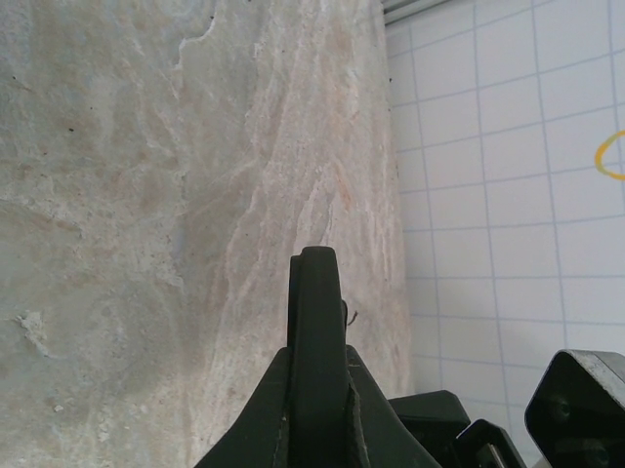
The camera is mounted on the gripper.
Question: What's the depth to the phone case at (316, 292) in cm? Answer in a sentence.
Answer: The phone case at (316, 292) appears at a camera distance of 9.3 cm.

Question: Work out how far the spot at (268, 240) is from the camera's viewpoint. (in cm) Answer in a sentence.
Answer: The distance from the camera to the spot at (268, 240) is 31.6 cm.

Question: Order the spot at (355, 155) and the spot at (59, 235) by distance to the camera: which is closest? Answer in a sentence.
Answer: Looking at the spot at (355, 155) and the spot at (59, 235), the camera sits closer to the spot at (59, 235).

Question: Of the spot at (406, 119) and the spot at (383, 428), which is a longer way from the camera? Answer in a sentence.
Answer: Seen from the camera, of the spot at (406, 119) and the spot at (383, 428) the further one is the spot at (406, 119).

Question: Tell me the distance from the viewpoint to the spot at (481, 26). (in cm) Answer in a sentence.
Answer: In camera coordinates, the spot at (481, 26) has a depth of 56.9 cm.

Question: Checking: how far is the phone case at (316, 292) from the spot at (406, 119) in cm? Answer in a sentence.
Answer: The distance of the phone case at (316, 292) from the spot at (406, 119) is about 60.7 cm.

Question: Estimate depth: the spot at (588, 420). (in cm) Answer in a sentence.
Answer: The depth of the spot at (588, 420) is 12.9 cm.

